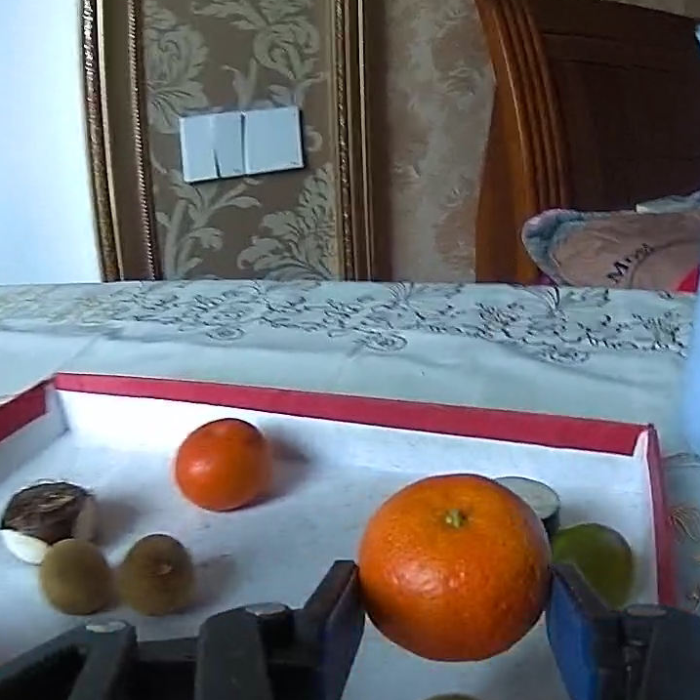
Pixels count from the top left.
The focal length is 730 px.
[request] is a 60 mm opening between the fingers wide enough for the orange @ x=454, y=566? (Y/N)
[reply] Y
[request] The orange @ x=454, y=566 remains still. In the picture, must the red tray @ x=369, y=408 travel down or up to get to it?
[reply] down
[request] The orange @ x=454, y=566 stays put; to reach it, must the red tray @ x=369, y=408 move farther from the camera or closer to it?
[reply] closer
